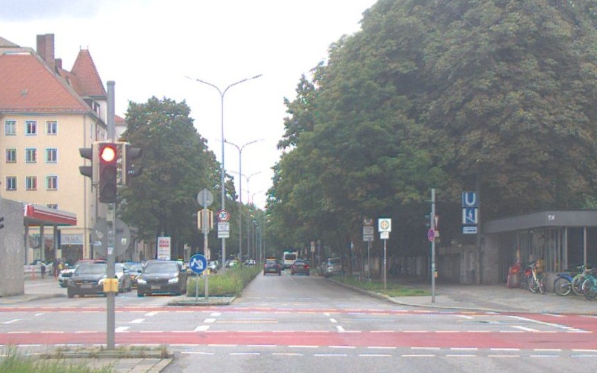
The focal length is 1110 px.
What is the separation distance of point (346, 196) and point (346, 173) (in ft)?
9.61

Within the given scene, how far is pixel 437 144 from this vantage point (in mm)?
56675

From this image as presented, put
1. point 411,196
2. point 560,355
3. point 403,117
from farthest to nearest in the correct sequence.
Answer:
point 403,117, point 411,196, point 560,355

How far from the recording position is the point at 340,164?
54.5 metres

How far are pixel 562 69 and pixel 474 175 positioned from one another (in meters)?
7.08

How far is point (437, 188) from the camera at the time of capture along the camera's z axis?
5397 centimetres

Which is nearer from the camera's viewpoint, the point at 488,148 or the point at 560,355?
the point at 560,355

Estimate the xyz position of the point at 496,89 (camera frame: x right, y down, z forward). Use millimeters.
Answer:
(9597, -4485, 54570)

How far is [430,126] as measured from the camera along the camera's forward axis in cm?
5771

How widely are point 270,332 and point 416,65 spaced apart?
128 ft

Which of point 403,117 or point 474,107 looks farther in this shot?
point 403,117

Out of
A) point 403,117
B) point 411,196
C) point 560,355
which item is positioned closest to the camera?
point 560,355

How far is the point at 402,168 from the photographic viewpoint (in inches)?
2372

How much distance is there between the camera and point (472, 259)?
57116mm

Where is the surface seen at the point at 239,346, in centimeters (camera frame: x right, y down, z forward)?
(-102, 263, 1905)

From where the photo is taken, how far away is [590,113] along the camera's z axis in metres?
55.7

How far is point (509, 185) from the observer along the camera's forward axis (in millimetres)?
54286

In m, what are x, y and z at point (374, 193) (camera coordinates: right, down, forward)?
(3.95, 0.32, 57.83)

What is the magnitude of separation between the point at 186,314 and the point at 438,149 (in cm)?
2921

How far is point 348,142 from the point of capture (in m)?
54.1

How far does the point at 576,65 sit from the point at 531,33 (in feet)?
12.7

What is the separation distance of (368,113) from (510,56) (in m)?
8.83
